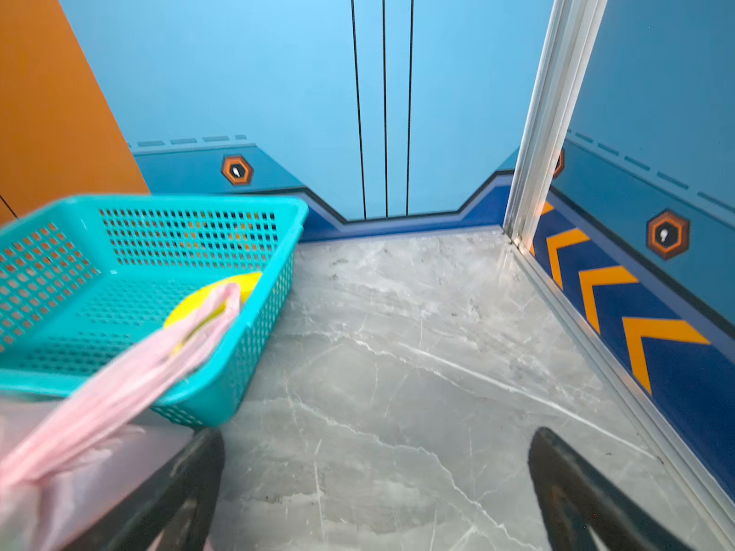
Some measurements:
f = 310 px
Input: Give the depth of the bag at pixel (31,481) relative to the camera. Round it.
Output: 0.15 m
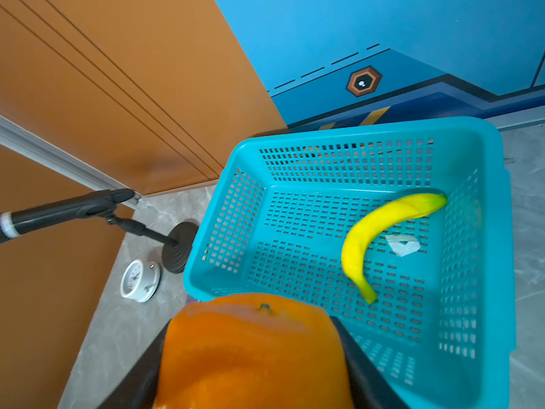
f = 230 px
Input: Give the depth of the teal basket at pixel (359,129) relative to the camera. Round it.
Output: 0.31 m
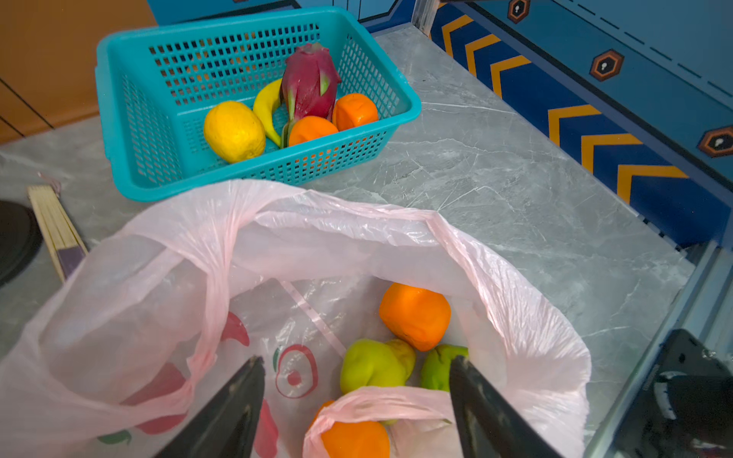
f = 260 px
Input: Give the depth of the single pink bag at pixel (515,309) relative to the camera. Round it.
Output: 0.18 m
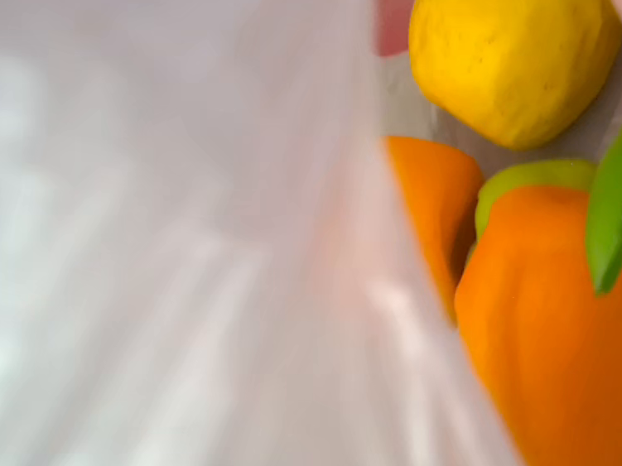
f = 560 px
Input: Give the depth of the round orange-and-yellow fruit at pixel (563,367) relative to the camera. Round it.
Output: 0.10 m
